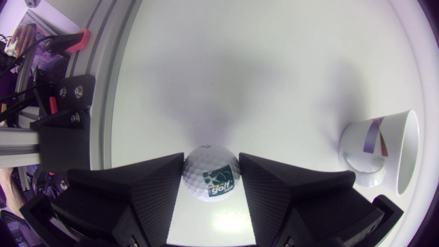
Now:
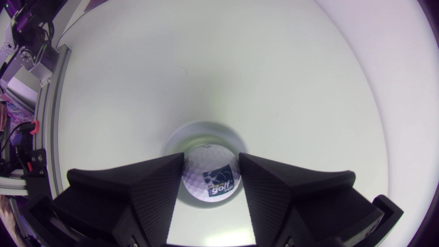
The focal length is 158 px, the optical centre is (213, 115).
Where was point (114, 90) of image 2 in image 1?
[261, 19]
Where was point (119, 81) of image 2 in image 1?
[266, 11]
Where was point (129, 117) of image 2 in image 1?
[289, 63]
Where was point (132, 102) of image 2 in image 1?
[291, 45]
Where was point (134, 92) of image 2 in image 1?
[293, 34]
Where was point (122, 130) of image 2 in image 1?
[277, 77]
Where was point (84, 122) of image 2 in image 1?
[195, 46]
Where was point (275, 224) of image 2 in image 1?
on the gripper
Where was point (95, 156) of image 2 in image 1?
[214, 106]
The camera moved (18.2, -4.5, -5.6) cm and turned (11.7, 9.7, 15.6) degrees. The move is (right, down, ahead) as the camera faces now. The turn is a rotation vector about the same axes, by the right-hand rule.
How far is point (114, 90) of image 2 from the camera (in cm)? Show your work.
Match in image 1: (261, 19)
Lens distortion: too large to triangulate
Depth ≈ 24.7 cm
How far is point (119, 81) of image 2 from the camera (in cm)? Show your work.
Match in image 1: (266, 11)
Lens distortion: too large to triangulate
Depth ≈ 25.2 cm
